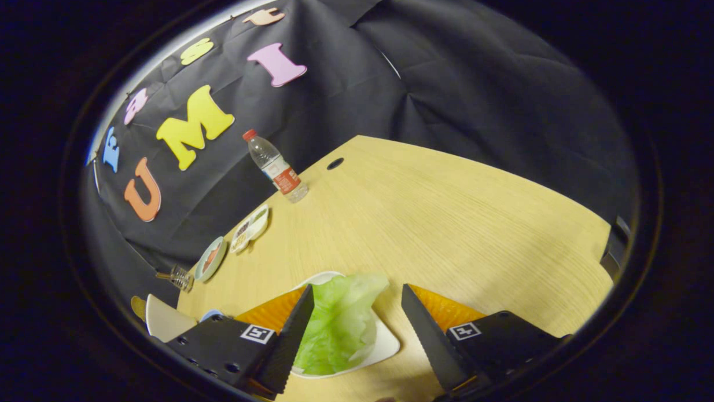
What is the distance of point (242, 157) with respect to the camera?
0.654m

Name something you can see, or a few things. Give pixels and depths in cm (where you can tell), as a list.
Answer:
- white tray (386,343)
- lettuce leaf (339,324): 12.7 cm
- wooden worktop (449,225): 17.9 cm

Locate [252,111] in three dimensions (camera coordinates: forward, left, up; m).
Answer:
(0.594, 0.436, 0.427)

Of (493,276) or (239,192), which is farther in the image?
(239,192)

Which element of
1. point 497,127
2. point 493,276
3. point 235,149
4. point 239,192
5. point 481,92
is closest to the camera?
point 493,276

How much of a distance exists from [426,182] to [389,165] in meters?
0.128

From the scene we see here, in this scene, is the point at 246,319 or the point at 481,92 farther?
the point at 481,92

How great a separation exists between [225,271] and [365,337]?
46.8cm

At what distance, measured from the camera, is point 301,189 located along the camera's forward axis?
469mm

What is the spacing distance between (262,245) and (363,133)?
2.192 ft

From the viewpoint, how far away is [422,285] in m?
0.141

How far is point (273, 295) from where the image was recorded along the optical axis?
8.77 inches

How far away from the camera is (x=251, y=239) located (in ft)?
1.368

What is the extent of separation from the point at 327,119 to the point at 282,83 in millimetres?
290

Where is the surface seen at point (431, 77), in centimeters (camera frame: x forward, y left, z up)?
(50.3, -27.6, 53.8)

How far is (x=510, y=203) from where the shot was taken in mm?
149

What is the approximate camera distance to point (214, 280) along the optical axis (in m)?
0.377

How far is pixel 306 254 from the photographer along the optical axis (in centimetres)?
26.8
